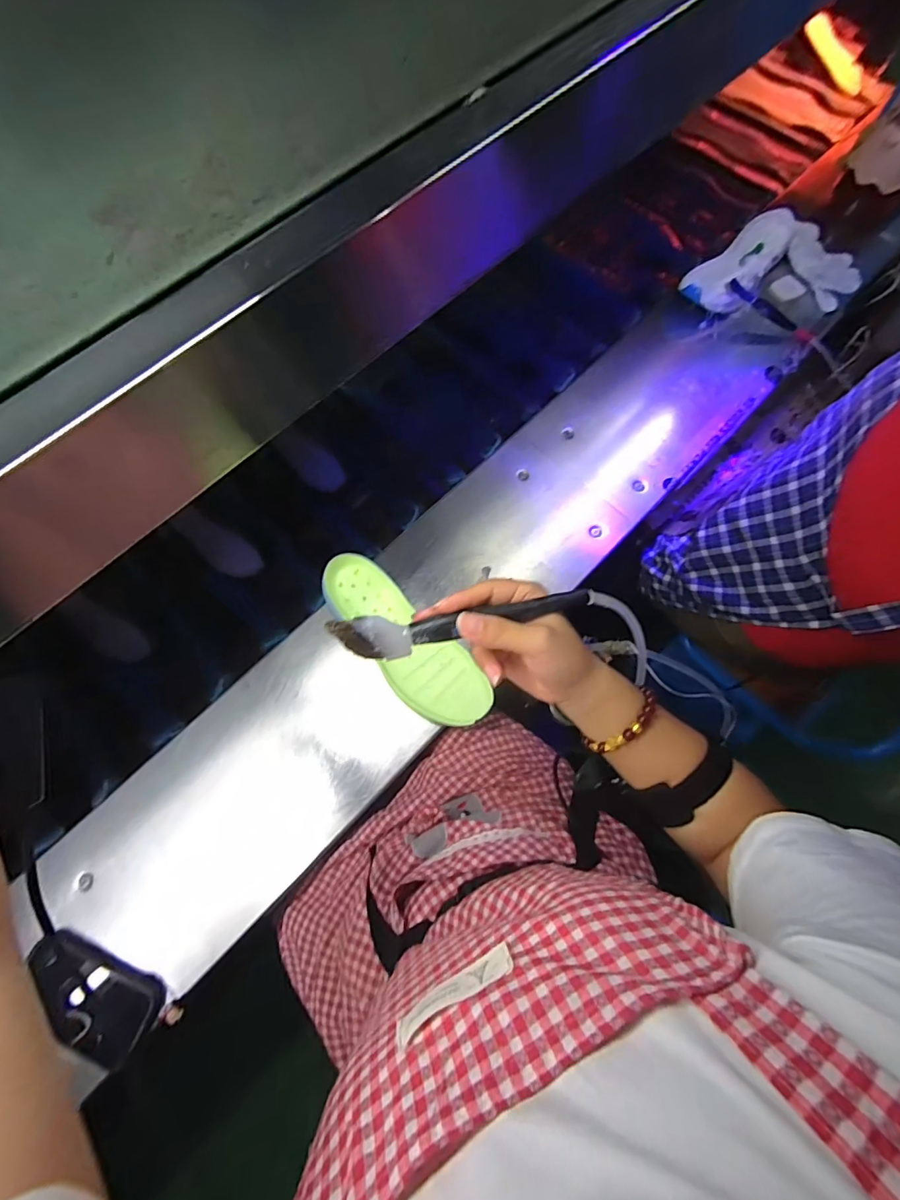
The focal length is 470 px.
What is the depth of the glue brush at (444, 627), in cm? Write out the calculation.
Edge pixels: (331, 635), (588, 603)
True size across the line of sight: about 17.1 cm
Size in pixels = sqrt((588 - 331)^2 + (635 - 603)^2) = 259 px
Distance from the camera = focal length * true size / size in pixels = 470 * 17.1 / 259 = 31.0 cm
